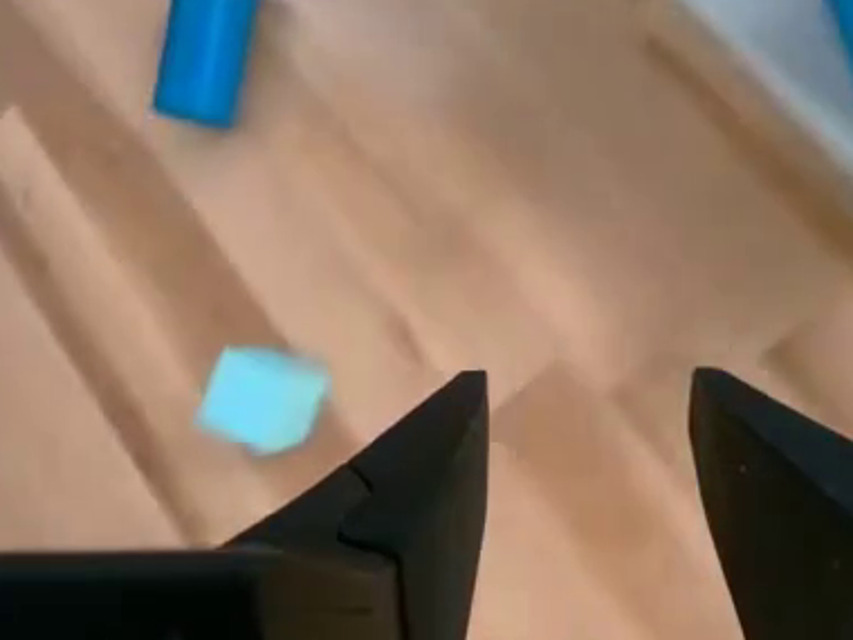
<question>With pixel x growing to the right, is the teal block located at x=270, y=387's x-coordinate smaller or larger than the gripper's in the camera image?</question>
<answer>Smaller.</answer>
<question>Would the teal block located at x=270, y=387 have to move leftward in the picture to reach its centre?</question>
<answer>No.</answer>
